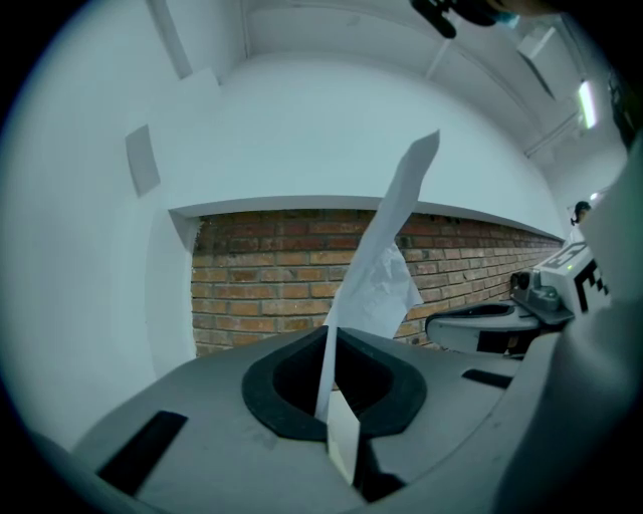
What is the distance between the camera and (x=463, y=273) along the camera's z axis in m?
0.581

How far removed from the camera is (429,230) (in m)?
0.601

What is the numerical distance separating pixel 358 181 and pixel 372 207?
0.390ft

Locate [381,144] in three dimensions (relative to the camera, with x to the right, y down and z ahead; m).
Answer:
(0.211, -0.413, 0.467)

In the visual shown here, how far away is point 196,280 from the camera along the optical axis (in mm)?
486

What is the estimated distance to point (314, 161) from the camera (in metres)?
0.434

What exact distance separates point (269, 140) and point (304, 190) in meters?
0.250

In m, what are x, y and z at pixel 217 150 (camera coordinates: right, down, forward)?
(-0.381, -0.378, 0.412)

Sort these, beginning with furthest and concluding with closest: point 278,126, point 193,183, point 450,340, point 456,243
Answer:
point 456,243 → point 278,126 → point 193,183 → point 450,340

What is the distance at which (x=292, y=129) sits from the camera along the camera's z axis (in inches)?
17.79

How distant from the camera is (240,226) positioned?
538mm

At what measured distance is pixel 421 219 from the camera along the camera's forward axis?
60.6cm

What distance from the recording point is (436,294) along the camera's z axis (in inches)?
21.64

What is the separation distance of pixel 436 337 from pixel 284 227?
53.6cm

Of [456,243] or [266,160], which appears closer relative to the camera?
[266,160]

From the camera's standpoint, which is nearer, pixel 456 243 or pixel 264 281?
pixel 264 281

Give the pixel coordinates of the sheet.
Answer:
[388,265]

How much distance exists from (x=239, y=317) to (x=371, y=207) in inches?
24.14
